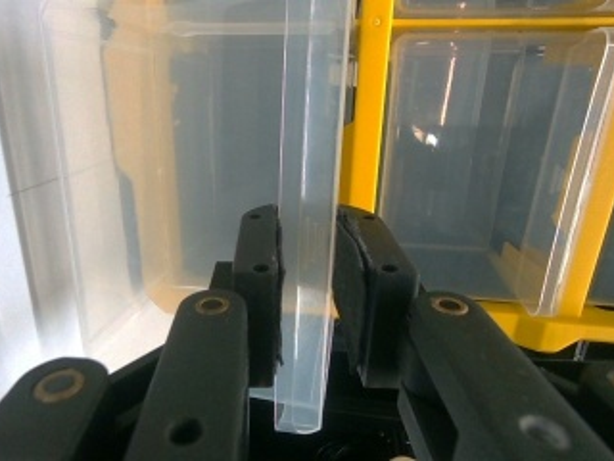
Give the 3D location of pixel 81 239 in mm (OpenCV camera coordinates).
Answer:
(-94, 4, 166)

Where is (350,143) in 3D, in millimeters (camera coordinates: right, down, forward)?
(18, -38, 182)

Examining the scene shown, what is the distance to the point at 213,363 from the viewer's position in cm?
5.7

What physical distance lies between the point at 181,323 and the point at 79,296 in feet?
0.415

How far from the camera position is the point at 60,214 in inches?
5.96

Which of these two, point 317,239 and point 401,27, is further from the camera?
point 401,27

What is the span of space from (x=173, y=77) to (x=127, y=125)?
30 millimetres

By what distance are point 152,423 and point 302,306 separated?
0.046m

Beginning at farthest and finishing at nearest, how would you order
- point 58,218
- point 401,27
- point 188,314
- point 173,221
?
point 173,221 > point 401,27 > point 58,218 > point 188,314

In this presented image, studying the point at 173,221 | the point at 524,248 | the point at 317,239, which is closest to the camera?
the point at 317,239

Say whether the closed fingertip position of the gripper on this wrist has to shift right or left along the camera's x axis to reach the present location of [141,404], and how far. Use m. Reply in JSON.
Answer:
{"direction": "left", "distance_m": 0.026}

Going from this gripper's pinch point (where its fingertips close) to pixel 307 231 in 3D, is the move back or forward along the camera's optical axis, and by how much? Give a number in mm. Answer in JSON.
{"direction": "back", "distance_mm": 24}

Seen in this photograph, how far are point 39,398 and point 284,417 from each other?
0.056 meters

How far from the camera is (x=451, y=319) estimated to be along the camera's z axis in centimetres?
7.0

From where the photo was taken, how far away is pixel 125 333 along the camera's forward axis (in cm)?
20.7

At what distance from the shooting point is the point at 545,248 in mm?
198

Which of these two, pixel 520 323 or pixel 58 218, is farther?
pixel 520 323

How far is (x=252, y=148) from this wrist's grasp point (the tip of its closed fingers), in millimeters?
84

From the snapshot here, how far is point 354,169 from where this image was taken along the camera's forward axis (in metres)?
0.182

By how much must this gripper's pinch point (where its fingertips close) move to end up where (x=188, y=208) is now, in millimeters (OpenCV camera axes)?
(-55, -17, 80)

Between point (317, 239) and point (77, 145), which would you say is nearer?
point (317, 239)

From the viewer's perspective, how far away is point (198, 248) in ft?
0.655

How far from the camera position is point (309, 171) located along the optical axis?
87mm

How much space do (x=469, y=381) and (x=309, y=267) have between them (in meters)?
0.040

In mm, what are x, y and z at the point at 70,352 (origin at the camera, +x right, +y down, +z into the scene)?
(-96, 50, 162)

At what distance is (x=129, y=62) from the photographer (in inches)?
6.78

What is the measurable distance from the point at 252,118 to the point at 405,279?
0.400ft
